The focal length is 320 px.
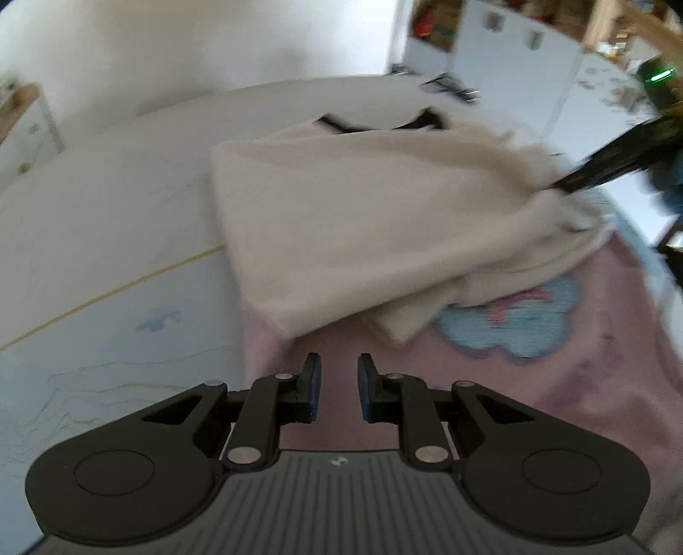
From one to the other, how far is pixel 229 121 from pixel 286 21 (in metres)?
0.741

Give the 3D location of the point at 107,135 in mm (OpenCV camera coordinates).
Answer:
(-302, -194, 297)

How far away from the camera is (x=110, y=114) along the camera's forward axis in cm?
66.8

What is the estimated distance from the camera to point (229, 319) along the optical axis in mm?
180

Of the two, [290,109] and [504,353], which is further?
[290,109]

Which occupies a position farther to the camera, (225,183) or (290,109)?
(290,109)

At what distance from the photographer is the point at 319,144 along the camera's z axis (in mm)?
240

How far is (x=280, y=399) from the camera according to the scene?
0.087 metres

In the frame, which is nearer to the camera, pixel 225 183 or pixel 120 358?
pixel 120 358

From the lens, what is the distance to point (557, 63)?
3.970ft

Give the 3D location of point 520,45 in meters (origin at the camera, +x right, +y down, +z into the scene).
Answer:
(1.137, -1.532, 1.354)

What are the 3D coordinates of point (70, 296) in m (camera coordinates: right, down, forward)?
(-0.202, 0.008, 0.174)

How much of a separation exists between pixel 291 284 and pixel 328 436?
82 millimetres

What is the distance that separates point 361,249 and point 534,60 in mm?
2141

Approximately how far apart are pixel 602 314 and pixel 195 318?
1.028ft

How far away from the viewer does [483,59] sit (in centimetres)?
164.8

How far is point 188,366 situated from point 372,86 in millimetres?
426

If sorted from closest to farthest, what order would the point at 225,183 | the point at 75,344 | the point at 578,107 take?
1. the point at 75,344
2. the point at 225,183
3. the point at 578,107

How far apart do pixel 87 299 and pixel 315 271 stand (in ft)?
0.554

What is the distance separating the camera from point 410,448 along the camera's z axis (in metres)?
0.061

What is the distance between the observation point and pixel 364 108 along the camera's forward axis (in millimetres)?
351

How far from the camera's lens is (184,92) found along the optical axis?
2.483 feet

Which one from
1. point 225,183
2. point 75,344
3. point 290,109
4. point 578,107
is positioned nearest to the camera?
point 75,344
